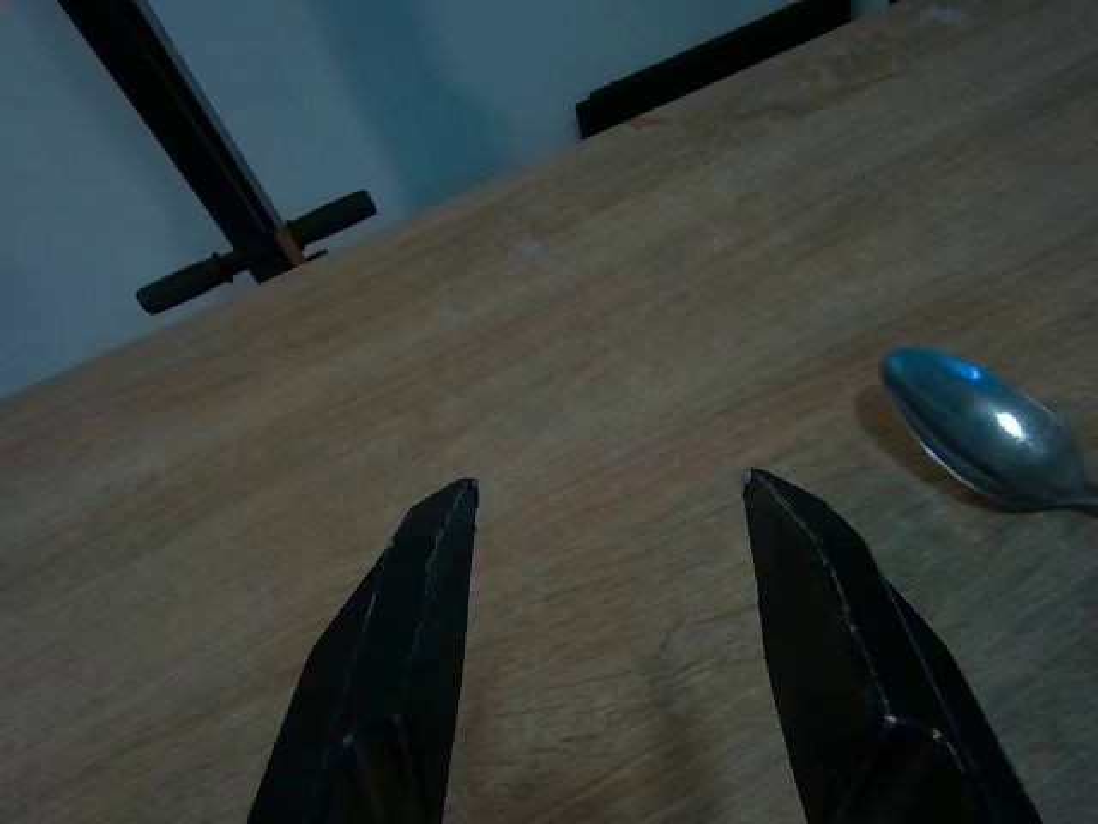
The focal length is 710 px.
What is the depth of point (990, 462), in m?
0.207
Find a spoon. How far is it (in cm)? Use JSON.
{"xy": [985, 430], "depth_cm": 20.9}
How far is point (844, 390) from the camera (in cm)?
25.3
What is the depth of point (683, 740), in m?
0.188
